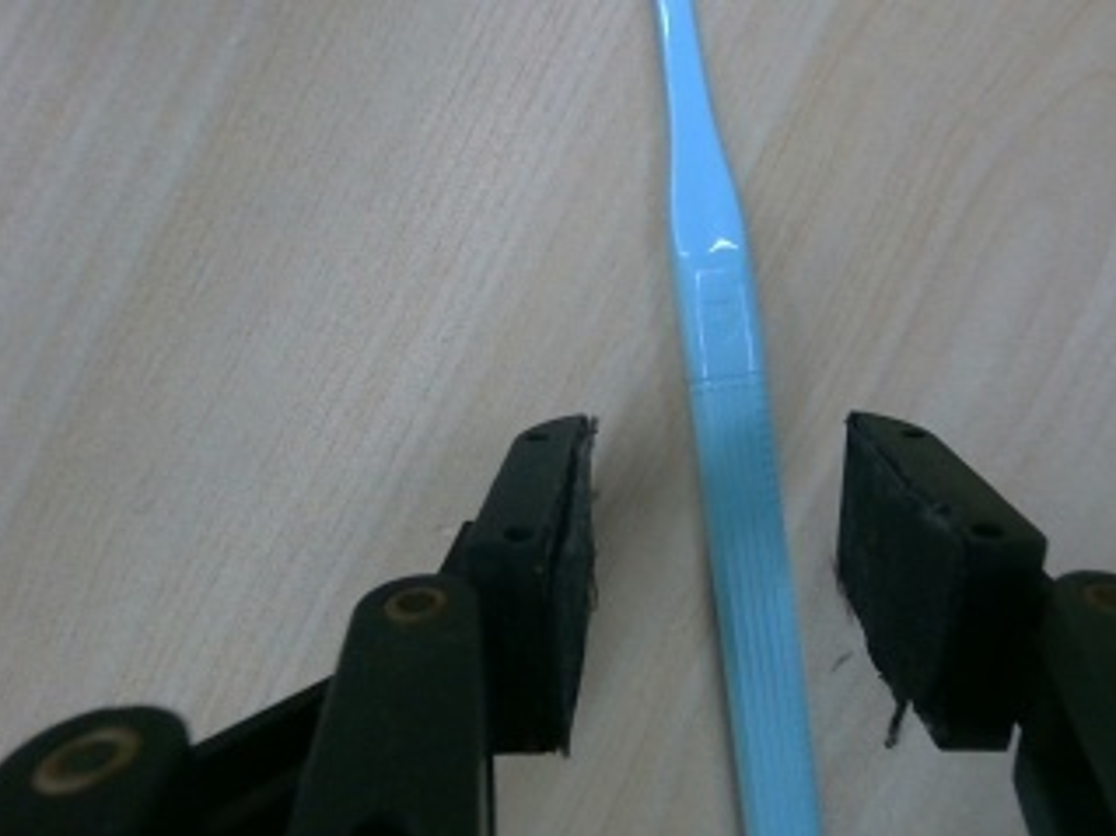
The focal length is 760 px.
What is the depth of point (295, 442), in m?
0.122
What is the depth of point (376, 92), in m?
0.120
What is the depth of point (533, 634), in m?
0.070
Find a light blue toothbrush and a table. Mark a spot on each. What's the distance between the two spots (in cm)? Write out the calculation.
Light blue toothbrush: at (722, 351), depth ≈ 12.0 cm
Table: at (180, 264), depth ≈ 12.0 cm
Offset across the image ≈ 8.7 cm
Depth offset = 12.0 - 12.0 = 0.0 cm
Distance = √(offset across the image² + depth offset²) = √(8.7² + 0.0²) = 8.7 cm
